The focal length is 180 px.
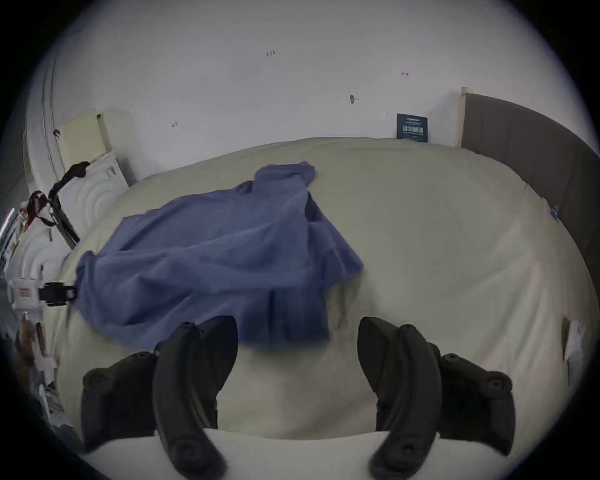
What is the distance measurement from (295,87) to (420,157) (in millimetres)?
610

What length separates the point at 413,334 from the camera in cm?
7.4

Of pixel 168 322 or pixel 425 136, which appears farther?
pixel 425 136

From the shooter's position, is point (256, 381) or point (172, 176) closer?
point (256, 381)

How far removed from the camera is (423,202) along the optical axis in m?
0.247

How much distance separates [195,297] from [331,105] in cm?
86.6

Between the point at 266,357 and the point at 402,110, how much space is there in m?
1.002

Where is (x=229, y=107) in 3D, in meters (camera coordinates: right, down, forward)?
(-0.349, -0.658, 0.673)

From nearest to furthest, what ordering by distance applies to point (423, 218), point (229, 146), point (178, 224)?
point (423, 218) → point (178, 224) → point (229, 146)

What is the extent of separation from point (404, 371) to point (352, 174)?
1.187 ft

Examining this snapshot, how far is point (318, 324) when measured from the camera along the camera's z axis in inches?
6.28

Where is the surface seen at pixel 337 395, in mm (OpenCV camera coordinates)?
(27, 113, 95)

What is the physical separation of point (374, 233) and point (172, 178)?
853 millimetres

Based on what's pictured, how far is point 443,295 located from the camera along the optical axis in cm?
13.4

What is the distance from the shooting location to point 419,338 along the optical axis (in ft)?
0.231

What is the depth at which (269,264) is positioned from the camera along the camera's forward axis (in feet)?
0.670

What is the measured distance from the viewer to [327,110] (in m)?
0.666

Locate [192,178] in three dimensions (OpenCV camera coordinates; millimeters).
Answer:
(-389, -224, 544)

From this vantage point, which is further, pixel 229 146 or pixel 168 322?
pixel 229 146

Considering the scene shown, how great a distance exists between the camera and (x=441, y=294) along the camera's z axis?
0.445ft

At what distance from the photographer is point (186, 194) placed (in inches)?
16.80

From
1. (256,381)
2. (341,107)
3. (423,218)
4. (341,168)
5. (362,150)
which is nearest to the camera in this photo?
(256,381)

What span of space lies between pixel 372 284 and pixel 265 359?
0.121 metres
